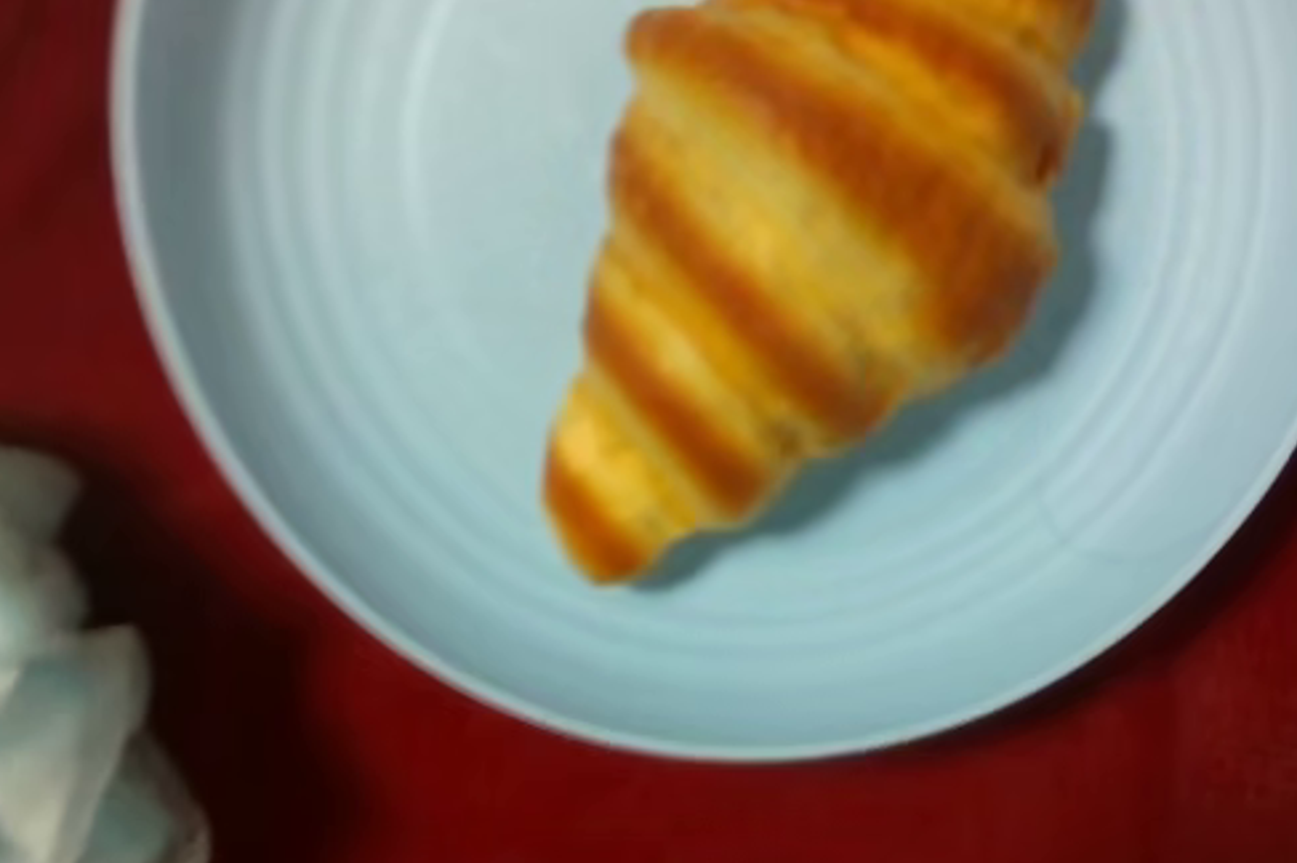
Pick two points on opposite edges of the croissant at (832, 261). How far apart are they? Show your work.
Physical size ≈ 7.5 cm
Edge pixels: (614, 220), (1033, 300)
Size in pixels = √((1033 − 614)² + (300 − 220)²) = 427 px
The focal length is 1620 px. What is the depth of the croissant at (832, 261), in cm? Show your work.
Distance = focal length × physical size / size in pixels = 1620 × 7.5 / 427 = 28.5 cm
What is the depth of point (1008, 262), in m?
0.280
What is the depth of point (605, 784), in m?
0.347
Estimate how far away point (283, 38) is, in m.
0.313
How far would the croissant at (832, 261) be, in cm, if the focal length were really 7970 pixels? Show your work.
Distance = focal length × physical size / size in pixels = 7970 × 7.5 / 427 = 140.0 cm
